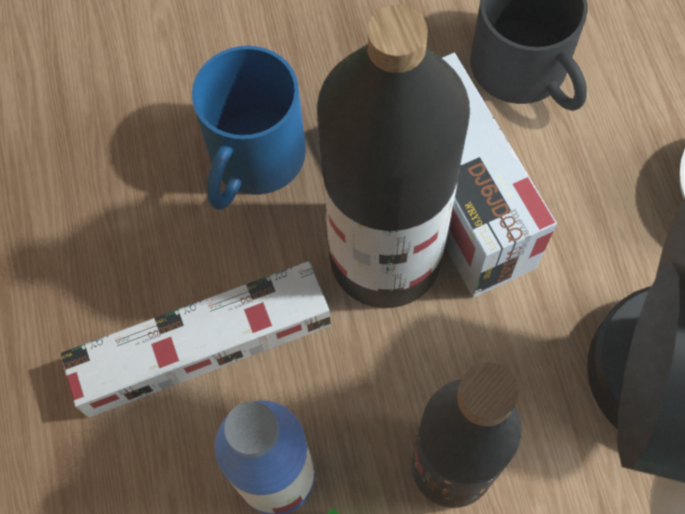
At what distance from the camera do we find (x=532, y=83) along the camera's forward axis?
806 millimetres

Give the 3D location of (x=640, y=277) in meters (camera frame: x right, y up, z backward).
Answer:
(0.232, -0.016, -0.779)

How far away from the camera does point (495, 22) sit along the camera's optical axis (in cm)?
85.6

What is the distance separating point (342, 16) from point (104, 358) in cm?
36.2

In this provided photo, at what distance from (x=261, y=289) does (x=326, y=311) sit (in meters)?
0.051

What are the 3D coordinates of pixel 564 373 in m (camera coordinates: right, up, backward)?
(0.167, -0.087, -0.752)

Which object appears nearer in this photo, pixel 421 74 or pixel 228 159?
pixel 421 74

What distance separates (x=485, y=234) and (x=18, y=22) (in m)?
0.464

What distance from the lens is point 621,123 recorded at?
0.828 metres

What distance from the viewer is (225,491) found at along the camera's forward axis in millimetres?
726

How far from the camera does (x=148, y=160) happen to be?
2.704 ft

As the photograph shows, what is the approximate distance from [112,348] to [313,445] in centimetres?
16.2

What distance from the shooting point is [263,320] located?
2.399ft

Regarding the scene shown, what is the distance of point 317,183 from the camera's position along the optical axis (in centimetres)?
81.3

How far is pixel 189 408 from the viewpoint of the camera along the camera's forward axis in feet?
2.456

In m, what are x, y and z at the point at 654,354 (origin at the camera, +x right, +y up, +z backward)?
(0.132, -0.041, -0.423)

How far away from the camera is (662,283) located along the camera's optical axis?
0.441m

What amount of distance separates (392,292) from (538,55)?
215mm

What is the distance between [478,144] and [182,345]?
25.9 cm
